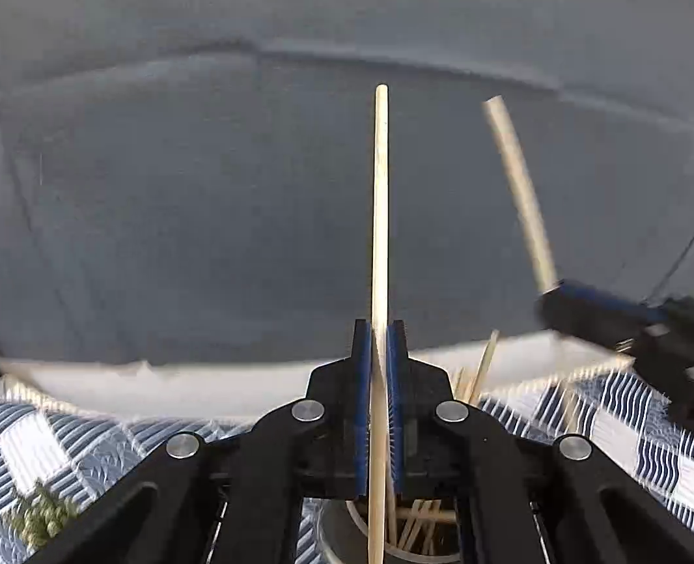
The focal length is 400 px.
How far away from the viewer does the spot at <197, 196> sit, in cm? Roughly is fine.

It's 25 centimetres away.

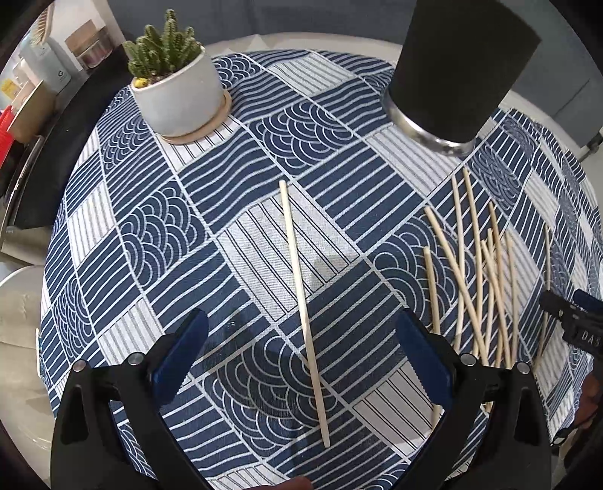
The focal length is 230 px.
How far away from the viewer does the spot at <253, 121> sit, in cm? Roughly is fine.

It's 19 centimetres away.

